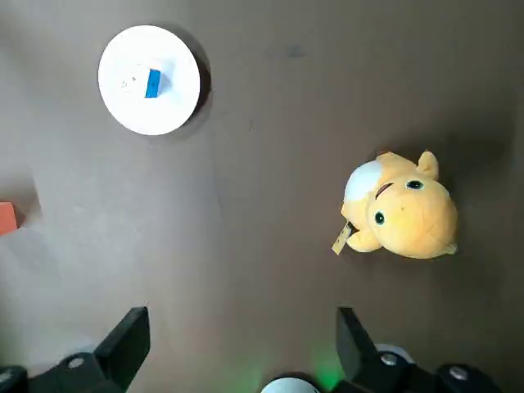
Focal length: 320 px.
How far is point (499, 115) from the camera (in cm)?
55.2
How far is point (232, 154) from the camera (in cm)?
59.5
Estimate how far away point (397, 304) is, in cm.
65.0
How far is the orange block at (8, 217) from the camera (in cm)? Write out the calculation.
Physical span ≈ 6.2 cm
Edge pixels: (8, 202), (8, 232)
Span in pixels = 232 − 202 = 30 px
Depth = focal length × physical span ÷ span in pixels = 320 × 6.2 ÷ 30 = 66.1 cm
